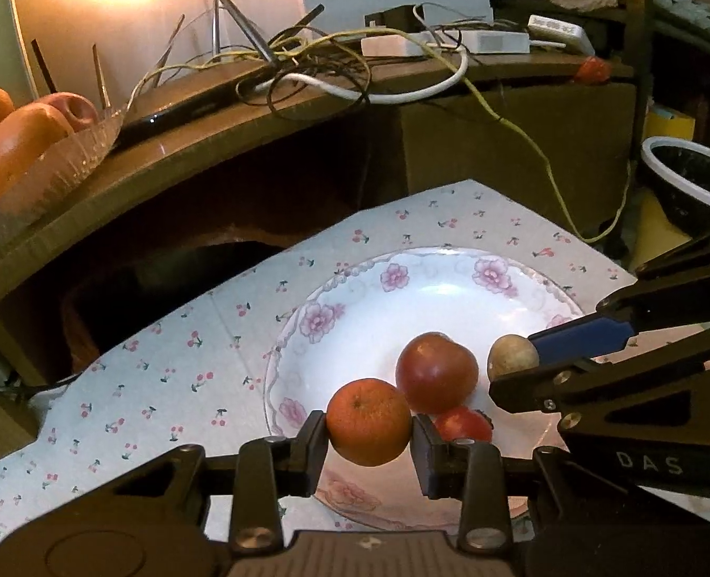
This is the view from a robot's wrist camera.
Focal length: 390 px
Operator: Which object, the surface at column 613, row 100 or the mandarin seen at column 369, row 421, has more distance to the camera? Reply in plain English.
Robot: The surface at column 613, row 100 is the more distant one.
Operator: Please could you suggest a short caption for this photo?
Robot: Robot grippers handling produce over a floral plate
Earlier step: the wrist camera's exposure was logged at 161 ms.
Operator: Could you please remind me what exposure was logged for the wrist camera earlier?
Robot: The wrist camera's exposure was logged at 161 ms.
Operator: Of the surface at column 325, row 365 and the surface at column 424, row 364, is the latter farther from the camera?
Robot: No.
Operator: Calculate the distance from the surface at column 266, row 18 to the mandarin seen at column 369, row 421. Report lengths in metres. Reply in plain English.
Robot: Somewhere around 0.639 meters.
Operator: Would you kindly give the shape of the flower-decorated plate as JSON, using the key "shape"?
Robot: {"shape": "round"}
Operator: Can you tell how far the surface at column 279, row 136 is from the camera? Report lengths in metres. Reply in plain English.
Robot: About 0.280 meters from the camera.
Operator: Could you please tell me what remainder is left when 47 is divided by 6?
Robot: A remainder of 5
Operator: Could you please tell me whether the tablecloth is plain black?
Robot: No, the tablecloth is pale with a small red and green print.
